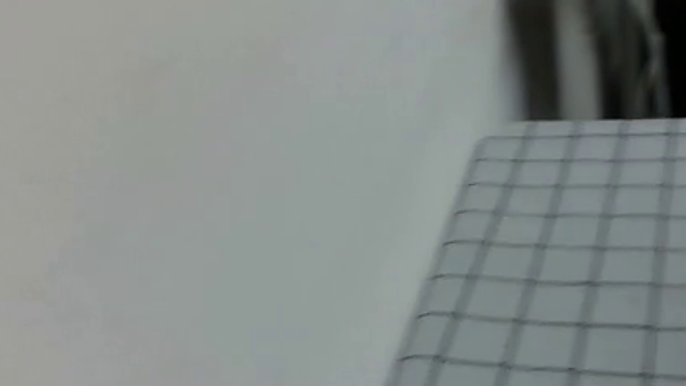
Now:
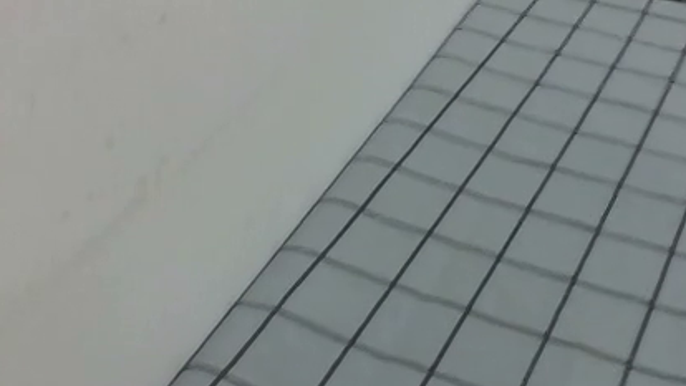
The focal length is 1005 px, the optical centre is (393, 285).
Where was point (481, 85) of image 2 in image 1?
[505, 228]
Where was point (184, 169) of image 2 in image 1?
[308, 354]
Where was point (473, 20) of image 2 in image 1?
[477, 175]
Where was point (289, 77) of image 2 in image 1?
[362, 258]
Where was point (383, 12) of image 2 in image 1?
[414, 187]
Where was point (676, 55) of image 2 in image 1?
[662, 164]
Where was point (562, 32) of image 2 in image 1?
[556, 167]
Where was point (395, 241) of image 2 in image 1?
[479, 378]
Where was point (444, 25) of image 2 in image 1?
[458, 186]
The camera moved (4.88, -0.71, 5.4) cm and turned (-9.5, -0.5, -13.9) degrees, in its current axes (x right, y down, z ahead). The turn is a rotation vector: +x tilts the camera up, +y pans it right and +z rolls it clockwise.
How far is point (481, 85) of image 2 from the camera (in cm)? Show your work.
In image 1: (505, 228)
Lens distortion: small
With the camera's turn undone = (505, 228) rotated by (9.5, 0.5, 13.9) degrees = (547, 90)
Disparity in x = 547 − 481 = 66 px
Pixels from centre = 547 − 393 = 154 px
Depth = (focal length × move right − pixels from centre × move ahead) / disparity = (1005 × 4.88 − 154 × 5.4) / 66 = (4904.4 − 831.6) / 66 = 4072.8 / 66 = 61.7 cm
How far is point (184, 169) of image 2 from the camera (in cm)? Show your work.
In image 1: (308, 354)
Lens distortion: small
With the camera's turn undone = (308, 354) rotated by (9.5, 0.5, 13.9) degrees = (323, 167)
Disparity in x = 323 − 184 = 139 px
Pixels from centre = 323 − 393 = -70 px
Depth = (focal length × move right − pixels from centre × move ahead) / disparity = (1005 × 4.88 − (-70) × 5.4) / 139 = (4904.4 − (-378)) / 139 = 5282.4 / 139 = 38.0 cm
